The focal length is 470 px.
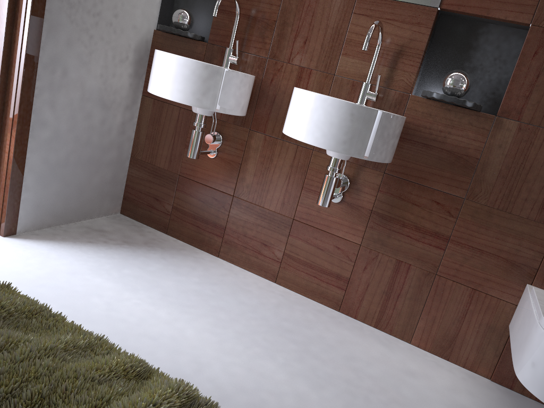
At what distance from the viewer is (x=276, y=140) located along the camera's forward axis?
2.07 meters

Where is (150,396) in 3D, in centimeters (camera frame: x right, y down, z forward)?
(-14, 21, 52)

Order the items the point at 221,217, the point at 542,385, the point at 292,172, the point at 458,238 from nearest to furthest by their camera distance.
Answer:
the point at 542,385
the point at 458,238
the point at 292,172
the point at 221,217

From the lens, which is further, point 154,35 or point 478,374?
point 154,35

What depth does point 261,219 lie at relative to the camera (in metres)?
2.15

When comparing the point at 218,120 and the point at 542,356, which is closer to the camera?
the point at 542,356

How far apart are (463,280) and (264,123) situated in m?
1.04

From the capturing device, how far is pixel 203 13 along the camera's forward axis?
2275 millimetres

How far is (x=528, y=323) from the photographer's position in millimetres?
1456

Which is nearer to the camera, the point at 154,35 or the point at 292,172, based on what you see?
the point at 292,172

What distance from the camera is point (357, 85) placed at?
1889mm

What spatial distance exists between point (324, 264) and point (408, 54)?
916 mm

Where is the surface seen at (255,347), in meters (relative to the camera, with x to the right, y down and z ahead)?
(-0.06, 0.49, 1.61)

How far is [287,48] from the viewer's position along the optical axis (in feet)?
6.54

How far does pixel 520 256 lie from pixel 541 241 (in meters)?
0.09

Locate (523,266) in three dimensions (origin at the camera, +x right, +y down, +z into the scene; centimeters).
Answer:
(91, 23, 172)

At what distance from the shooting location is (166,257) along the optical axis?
6.98 feet

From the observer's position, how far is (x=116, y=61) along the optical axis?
2.12 meters

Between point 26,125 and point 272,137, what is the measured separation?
986 millimetres

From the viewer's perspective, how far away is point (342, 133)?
1.53m

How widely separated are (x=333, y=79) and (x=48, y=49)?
3.67ft

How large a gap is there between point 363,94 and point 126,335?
1211 mm

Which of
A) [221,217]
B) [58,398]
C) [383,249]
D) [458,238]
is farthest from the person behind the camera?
[221,217]
